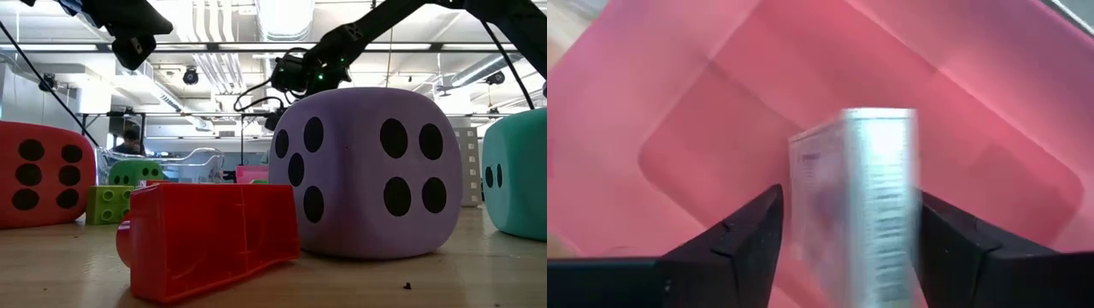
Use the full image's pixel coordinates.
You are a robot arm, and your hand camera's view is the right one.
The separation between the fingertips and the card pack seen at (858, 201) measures 0.028 m.
